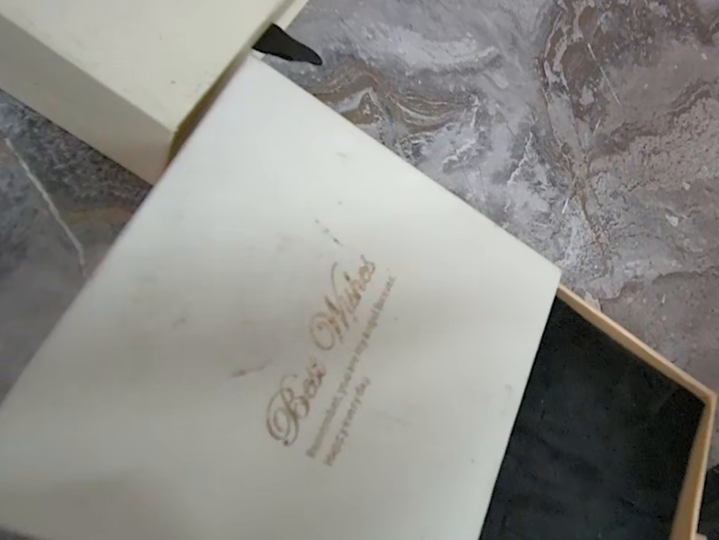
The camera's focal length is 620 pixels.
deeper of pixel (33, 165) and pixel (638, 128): pixel (638, 128)
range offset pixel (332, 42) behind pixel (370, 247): 5 centimeters
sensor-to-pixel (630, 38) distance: 24 centimeters
